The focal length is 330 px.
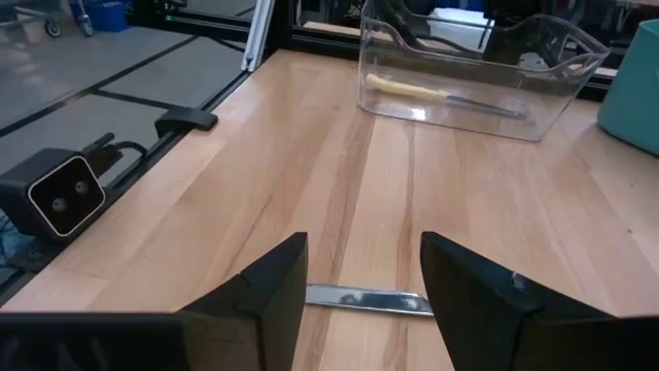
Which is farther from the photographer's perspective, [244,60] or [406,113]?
[244,60]

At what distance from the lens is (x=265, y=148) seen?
1.070 ft

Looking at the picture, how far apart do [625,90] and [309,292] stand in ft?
1.412

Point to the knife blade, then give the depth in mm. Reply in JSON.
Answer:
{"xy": [367, 299], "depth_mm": 210}

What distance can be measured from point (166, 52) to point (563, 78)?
3.248 metres

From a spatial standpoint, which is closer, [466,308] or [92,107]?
[466,308]

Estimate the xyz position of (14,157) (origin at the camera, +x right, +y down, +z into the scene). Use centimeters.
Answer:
(-158.1, -15.0, 165.2)

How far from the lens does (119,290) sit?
199mm

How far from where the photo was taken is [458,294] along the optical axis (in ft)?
0.263

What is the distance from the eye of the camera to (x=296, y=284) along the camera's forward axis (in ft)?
0.278

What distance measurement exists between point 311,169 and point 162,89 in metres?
2.451

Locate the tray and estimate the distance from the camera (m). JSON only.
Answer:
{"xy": [482, 76], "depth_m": 0.347}

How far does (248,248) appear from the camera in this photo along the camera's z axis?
0.759 feet

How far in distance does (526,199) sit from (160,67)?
2947 mm

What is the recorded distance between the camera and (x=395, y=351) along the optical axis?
186 mm

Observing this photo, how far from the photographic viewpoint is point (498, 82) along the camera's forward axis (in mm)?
347

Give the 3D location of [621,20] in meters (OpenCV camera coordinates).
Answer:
(2.351, -1.350, 2.675)

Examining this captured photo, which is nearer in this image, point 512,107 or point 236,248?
point 236,248

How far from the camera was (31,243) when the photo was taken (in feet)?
0.708
